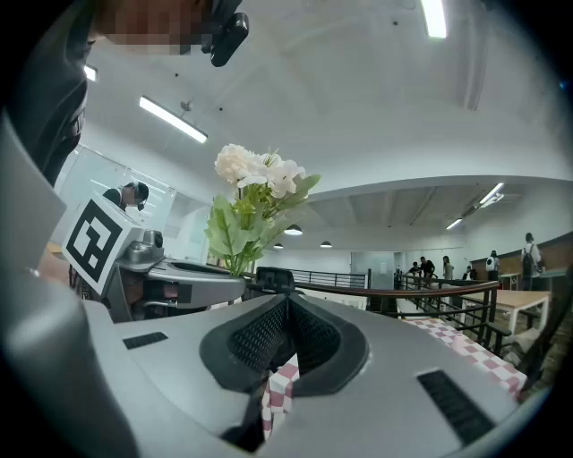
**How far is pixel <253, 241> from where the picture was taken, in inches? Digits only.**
6.2

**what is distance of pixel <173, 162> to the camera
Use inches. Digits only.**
89.7

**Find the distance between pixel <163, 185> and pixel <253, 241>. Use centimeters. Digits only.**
336.0

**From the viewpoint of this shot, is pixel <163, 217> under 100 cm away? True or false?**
false

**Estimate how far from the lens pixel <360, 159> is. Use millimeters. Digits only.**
1547

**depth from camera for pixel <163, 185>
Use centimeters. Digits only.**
217.7

